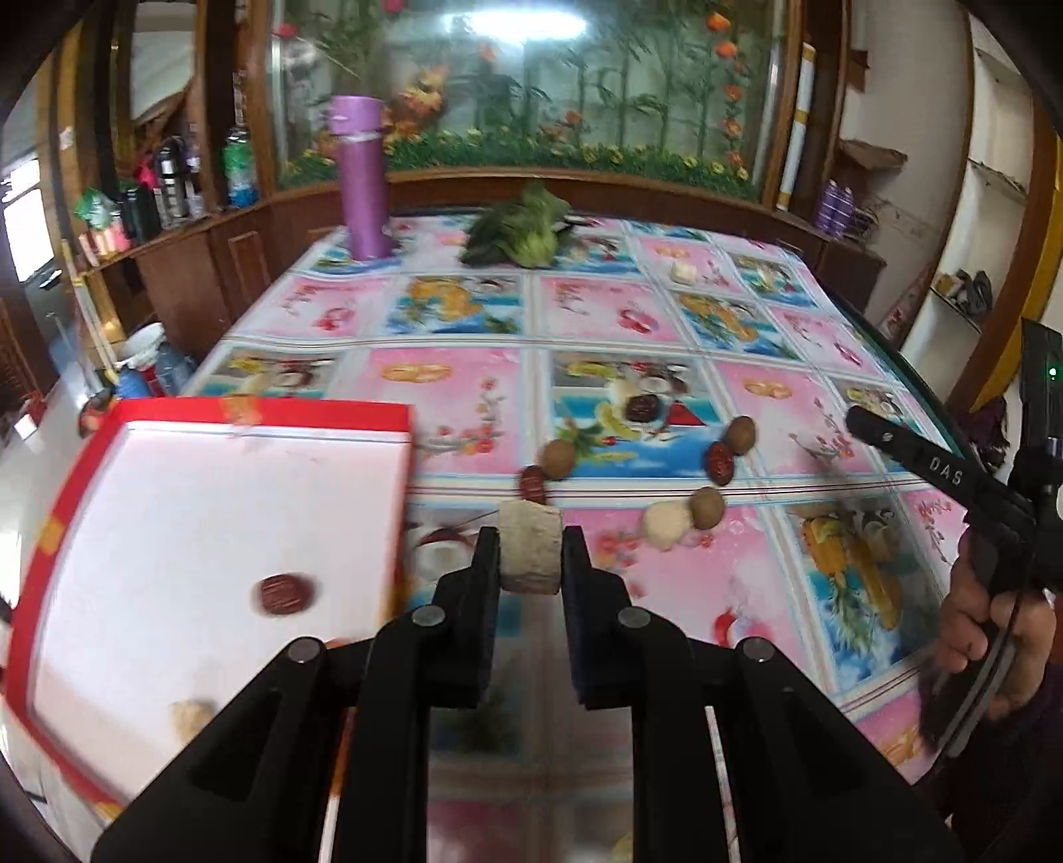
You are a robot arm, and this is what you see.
1. The gripper is over the pale beige fruit chunk and must go to the red date. Which way across the image should it move, left or right?
Left.
2. Would it be wrong to deny that the red date is to the right of the pale beige fruit chunk, from the camera's perspective?
No.
3. Would it be incorrect to say the red date sits farther from the lens than the purple bottle seen at (363, 180)?
Yes.
